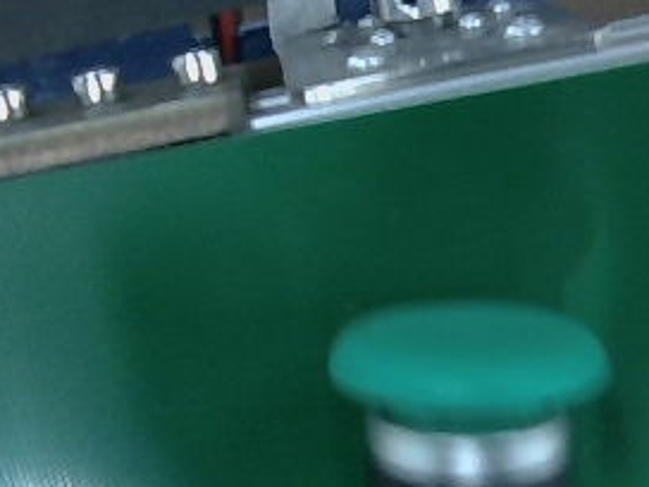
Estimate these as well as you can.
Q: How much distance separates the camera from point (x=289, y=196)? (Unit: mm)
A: Around 165 millimeters.
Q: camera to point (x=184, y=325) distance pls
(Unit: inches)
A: Looks like 6.7 inches.
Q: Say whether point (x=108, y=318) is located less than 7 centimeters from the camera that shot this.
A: no
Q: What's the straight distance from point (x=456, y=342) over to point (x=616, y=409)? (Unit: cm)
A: ~3.3 centimeters
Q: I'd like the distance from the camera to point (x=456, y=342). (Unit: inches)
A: Roughly 6.6 inches from the viewpoint.
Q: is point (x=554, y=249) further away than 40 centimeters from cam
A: no
